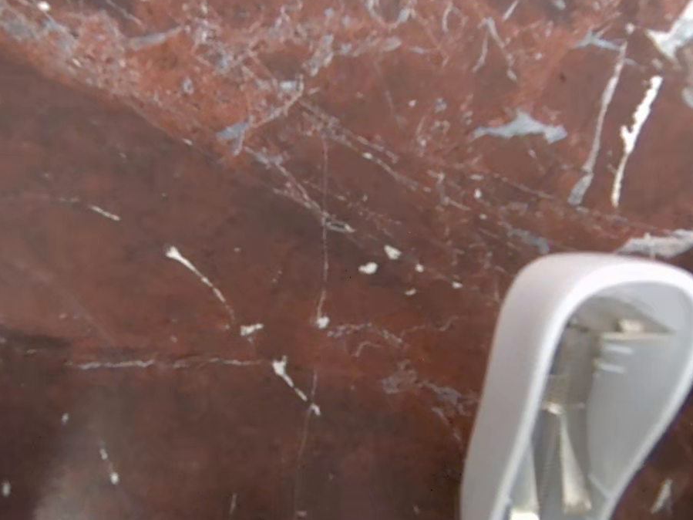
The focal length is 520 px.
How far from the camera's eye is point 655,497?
0.414 ft

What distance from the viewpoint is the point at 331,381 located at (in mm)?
107

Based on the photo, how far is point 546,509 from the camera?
0.099 m

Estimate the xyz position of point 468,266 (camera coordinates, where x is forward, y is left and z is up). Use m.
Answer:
(0.118, -0.025, -0.002)

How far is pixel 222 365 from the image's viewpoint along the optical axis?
0.329 feet

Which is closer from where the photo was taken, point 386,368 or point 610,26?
point 386,368

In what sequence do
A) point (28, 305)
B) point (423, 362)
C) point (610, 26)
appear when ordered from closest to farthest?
point (28, 305) < point (423, 362) < point (610, 26)

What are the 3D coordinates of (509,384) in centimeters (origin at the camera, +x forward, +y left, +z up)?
(8.7, -2.5, -1.9)

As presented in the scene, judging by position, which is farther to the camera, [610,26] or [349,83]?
[610,26]

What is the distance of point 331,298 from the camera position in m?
0.108

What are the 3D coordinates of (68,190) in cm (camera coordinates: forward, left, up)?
(9.5, 5.4, 1.3)

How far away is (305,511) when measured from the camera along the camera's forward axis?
10.3 cm

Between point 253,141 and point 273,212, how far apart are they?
0.014m

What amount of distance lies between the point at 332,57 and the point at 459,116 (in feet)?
0.100

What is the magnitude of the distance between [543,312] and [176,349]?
0.065 metres

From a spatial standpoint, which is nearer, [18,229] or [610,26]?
[18,229]

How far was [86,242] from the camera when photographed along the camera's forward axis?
0.311 feet

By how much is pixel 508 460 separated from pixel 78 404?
0.077 meters

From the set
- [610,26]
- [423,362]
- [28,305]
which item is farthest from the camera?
[610,26]

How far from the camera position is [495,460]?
0.092m

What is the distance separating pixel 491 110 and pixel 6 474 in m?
0.121

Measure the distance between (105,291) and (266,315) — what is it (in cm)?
3.2

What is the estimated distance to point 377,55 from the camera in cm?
11.6
